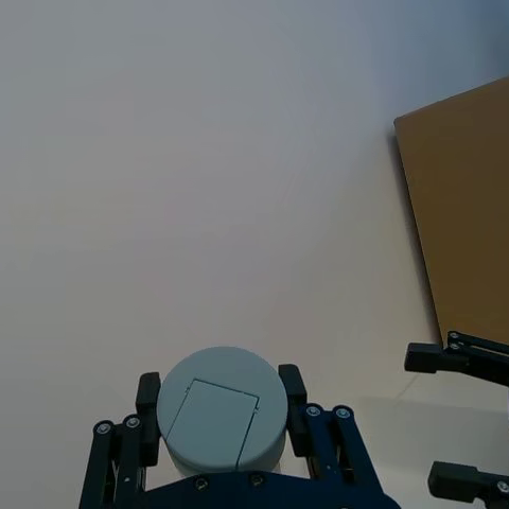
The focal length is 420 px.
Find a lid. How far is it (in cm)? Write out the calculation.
Location: (217, 423)
Edge pixels: (157, 414), (287, 404)
Apparent size = √((287 − 157)² + (414 − 404)²) = 130 px
Actual size ≈ 5.4 cm
Distance from the camera = focal length × actual size / apparent size = 420 × 5.4 / 130 = 17.4 cm
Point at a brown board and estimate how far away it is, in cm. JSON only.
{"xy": [488, 212], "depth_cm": 77.0}
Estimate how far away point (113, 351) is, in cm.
44.0
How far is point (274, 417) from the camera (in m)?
0.17
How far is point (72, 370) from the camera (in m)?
0.41
